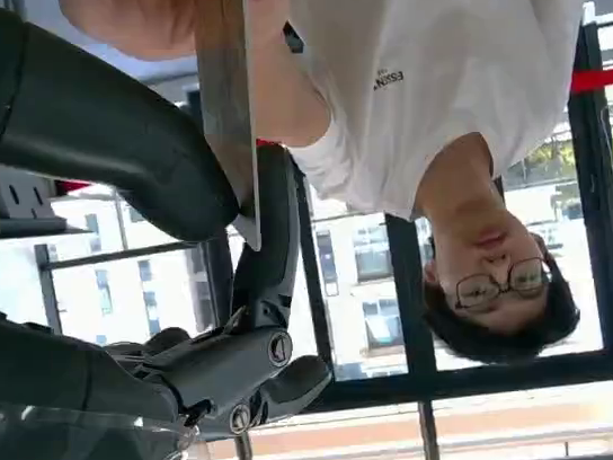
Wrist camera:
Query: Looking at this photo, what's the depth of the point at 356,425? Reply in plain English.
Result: The point at 356,425 is at a depth of 3.04 m.
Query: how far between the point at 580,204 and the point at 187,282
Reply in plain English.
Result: From the point at 580,204 to the point at 187,282 it is 2.56 m.
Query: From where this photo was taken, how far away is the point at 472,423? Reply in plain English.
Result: The point at 472,423 lies at roughly 3.03 m from the camera.
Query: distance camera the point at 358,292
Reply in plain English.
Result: The point at 358,292 appears at a camera distance of 3.15 m.
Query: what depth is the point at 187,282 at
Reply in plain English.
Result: The point at 187,282 is at a depth of 3.44 m.
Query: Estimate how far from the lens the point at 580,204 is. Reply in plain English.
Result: From the viewpoint of this photo, the point at 580,204 is 3.14 m away.
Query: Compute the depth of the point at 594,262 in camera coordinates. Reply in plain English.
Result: The point at 594,262 sits 3.08 m from the camera.
